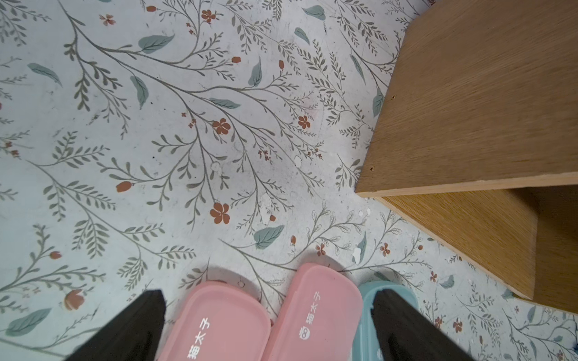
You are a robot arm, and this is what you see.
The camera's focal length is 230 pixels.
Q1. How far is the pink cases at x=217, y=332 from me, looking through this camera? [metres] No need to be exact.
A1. 0.18 m

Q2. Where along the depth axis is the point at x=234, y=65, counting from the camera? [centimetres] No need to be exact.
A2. 22 cm

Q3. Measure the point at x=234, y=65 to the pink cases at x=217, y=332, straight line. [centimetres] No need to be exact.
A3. 22 cm

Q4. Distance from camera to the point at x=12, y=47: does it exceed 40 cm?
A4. no

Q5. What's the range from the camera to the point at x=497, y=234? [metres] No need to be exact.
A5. 0.33 m

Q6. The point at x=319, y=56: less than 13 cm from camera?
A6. no

